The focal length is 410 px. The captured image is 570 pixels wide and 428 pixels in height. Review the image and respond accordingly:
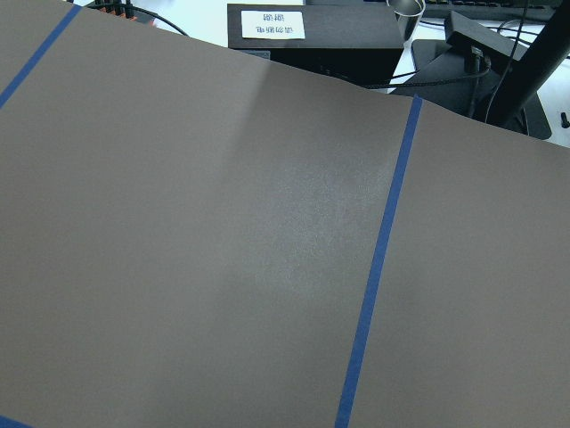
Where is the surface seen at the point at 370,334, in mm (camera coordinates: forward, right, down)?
(340, 70, 101)

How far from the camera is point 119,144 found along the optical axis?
1.311ft

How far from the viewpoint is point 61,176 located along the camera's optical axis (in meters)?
0.380

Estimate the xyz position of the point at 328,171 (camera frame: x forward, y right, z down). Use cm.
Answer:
(40.4, 4.2, -4.0)

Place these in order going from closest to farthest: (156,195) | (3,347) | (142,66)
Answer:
(3,347)
(156,195)
(142,66)

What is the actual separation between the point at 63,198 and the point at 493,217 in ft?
1.321

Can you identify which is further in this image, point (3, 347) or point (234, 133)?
point (234, 133)

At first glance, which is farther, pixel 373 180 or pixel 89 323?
pixel 373 180

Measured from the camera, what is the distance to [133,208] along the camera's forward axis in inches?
14.68

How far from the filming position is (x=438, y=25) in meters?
0.646

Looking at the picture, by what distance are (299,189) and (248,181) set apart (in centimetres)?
5.0

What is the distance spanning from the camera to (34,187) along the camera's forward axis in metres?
0.374

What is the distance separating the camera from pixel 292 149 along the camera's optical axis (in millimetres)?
412

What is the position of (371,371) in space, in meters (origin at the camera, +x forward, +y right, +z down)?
(0.328, 0.069, 0.127)

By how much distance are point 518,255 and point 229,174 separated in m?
0.281

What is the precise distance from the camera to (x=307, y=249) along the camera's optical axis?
0.368 meters

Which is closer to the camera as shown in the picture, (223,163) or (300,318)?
(300,318)

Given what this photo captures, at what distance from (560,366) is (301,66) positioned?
43.0 centimetres

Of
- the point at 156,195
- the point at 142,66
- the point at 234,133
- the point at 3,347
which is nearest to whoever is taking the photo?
the point at 3,347

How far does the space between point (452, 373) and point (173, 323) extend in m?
0.230

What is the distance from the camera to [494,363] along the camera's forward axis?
1.108 feet

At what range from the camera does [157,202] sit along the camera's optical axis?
1.236 ft

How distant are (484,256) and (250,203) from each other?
0.221 m
